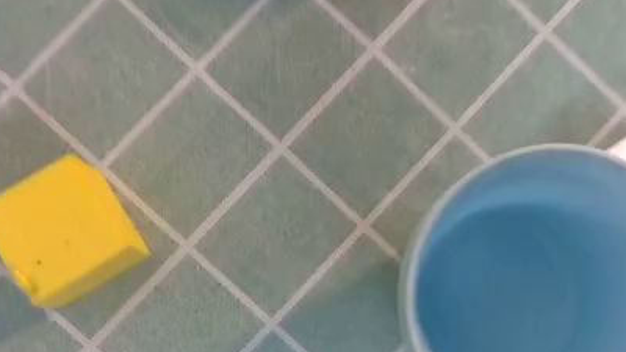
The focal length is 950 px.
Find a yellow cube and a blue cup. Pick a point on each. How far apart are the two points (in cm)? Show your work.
Yellow cube: pixel (60, 229), depth ≈ 29.3 cm
Blue cup: pixel (543, 260), depth ≈ 32.9 cm
Offset in the image plane ≈ 15.5 cm
Depth offset = 32.9 − 29.3 = 3.6 cm
Total distance = √(offset in the image plane² + depth offset²) = √(15.5² + 3.6²) = 15.9 cm
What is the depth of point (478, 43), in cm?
34.2
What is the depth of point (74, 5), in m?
0.332
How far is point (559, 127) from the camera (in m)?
0.343
